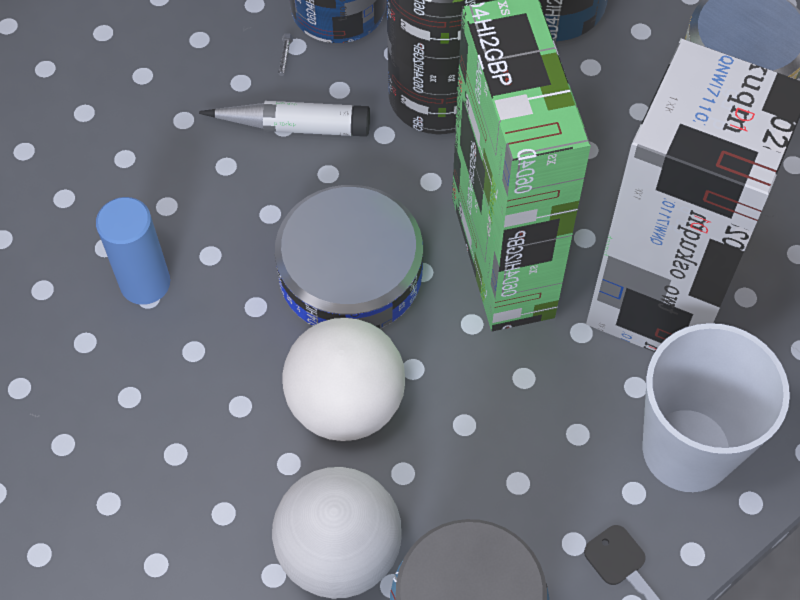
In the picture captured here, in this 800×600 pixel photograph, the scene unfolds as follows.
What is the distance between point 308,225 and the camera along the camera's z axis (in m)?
0.806

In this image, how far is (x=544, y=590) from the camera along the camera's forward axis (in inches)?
23.94

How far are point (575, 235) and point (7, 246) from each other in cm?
34.1

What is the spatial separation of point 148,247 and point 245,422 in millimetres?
112

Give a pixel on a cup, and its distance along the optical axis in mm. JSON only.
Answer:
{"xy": [710, 404], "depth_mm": 774}

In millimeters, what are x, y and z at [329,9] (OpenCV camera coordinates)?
(-44, -181, 873)

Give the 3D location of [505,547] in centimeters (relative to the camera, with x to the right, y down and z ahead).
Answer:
(4.6, 10.9, 61.6)

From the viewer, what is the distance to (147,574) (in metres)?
0.748

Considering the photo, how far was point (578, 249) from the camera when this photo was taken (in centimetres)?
83.8

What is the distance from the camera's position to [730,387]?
752 mm

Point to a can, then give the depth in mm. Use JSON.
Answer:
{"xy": [349, 256], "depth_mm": 796}

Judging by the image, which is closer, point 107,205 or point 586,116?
point 107,205

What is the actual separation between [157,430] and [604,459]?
249mm

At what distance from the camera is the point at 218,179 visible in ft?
2.828

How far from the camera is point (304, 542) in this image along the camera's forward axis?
2.275ft

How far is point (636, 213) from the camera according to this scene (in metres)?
0.694

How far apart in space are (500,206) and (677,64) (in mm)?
110

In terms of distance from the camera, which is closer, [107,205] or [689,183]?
[689,183]

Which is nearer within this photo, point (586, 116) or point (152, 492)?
point (152, 492)
